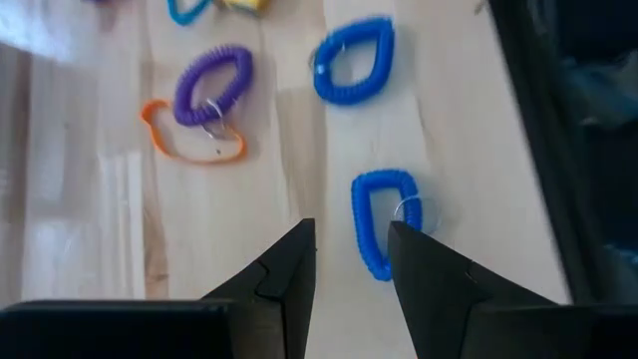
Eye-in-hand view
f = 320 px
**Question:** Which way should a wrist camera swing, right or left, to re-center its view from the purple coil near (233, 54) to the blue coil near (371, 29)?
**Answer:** right

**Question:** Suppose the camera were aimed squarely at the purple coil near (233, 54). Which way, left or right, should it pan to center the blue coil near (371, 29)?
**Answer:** right

